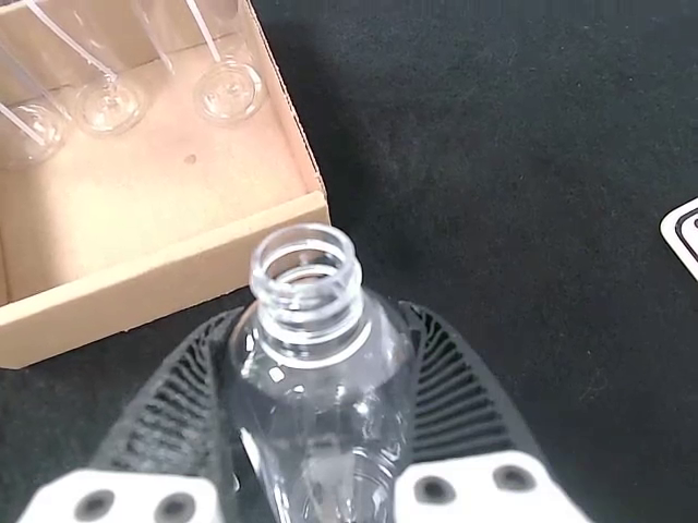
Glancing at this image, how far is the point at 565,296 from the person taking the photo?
0.220 m

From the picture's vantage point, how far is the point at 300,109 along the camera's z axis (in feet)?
0.855

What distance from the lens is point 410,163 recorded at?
0.805 feet

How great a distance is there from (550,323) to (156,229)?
18.6 centimetres

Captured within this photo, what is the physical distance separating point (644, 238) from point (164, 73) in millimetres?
255

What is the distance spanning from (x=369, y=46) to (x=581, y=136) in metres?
0.120

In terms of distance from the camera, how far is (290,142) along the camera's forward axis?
9.61 inches

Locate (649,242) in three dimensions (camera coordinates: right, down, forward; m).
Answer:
(0.138, -0.007, 0.224)

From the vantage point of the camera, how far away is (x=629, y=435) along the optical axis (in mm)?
200

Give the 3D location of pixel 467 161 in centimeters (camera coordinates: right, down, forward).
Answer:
(6.2, -4.7, 24.4)

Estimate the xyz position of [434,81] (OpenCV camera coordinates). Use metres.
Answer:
(0.048, -0.092, 0.260)

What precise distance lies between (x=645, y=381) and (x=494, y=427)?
6.05 inches

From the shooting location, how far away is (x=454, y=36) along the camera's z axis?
0.268 m

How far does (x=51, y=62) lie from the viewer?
0.258m

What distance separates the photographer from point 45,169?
257 mm

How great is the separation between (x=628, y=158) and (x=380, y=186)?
0.389 ft

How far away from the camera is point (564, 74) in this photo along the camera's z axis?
0.835ft

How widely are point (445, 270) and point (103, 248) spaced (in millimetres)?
163
